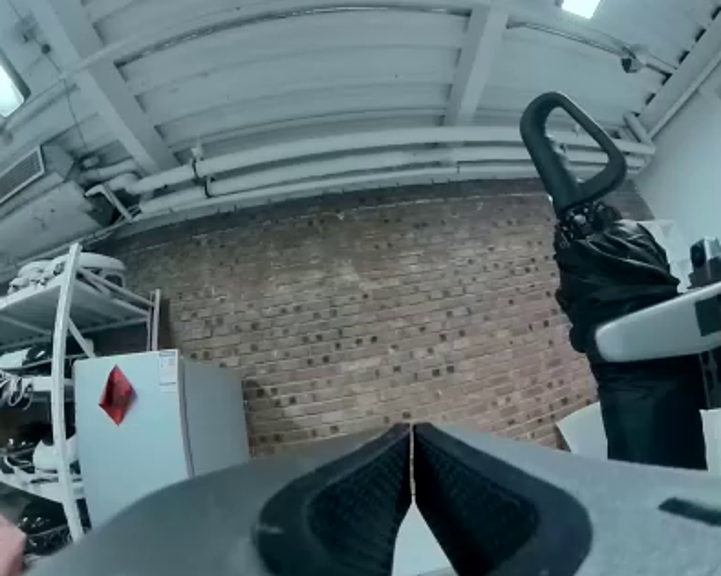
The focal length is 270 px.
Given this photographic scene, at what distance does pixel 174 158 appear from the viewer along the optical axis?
1647 millimetres

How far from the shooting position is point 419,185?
174.8 centimetres

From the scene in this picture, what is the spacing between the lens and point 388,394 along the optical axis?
1.336 meters

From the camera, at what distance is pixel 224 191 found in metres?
1.499

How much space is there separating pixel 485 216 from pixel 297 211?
1.212m

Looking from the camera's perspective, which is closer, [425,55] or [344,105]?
[425,55]

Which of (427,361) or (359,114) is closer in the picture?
(427,361)

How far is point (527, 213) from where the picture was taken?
1659mm

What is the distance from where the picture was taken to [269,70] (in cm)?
124.6

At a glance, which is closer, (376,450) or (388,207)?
(376,450)

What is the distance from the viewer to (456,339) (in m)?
1.409

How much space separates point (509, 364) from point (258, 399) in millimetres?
1347

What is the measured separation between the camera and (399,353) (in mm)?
1401

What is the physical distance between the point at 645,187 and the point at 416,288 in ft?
8.060

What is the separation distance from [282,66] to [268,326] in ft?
4.559

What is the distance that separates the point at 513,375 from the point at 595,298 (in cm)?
145.4

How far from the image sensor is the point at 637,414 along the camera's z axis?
0.101 m

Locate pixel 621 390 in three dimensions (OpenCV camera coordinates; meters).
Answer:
(0.149, 0.061, 0.112)

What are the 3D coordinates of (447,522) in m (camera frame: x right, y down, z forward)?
(0.029, 0.088, 0.081)

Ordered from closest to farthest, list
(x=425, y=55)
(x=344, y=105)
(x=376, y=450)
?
(x=376, y=450)
(x=425, y=55)
(x=344, y=105)

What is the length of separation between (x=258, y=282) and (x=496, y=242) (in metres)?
1.455

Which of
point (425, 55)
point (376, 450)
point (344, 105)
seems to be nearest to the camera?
point (376, 450)

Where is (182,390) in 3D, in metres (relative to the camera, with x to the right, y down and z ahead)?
(-0.599, 0.334, 0.831)
